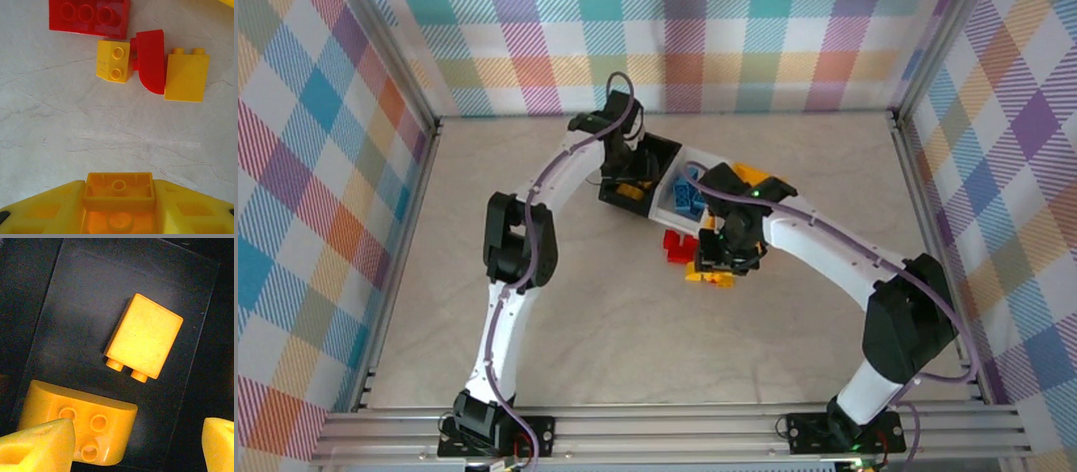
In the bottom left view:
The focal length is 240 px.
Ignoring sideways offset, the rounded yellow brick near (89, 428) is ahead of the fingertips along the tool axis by 2 centimeters.
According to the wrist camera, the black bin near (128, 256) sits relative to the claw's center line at 6 centimeters up.
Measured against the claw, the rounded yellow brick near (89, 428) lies left.
